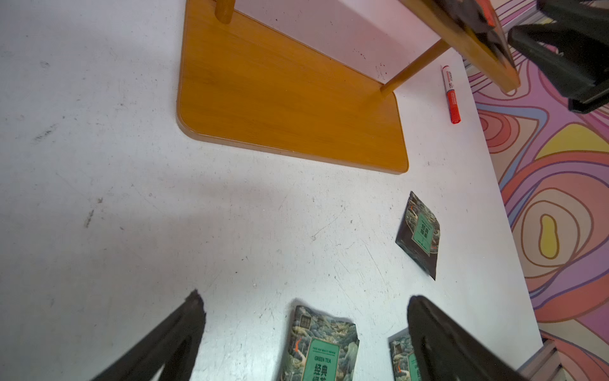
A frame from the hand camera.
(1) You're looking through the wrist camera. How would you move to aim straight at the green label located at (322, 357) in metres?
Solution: right 0.014, down 0.111
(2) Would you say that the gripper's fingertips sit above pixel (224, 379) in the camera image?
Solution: yes
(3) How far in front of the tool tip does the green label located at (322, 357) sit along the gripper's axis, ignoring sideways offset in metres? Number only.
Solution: 0.036
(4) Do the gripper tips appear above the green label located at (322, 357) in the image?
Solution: yes
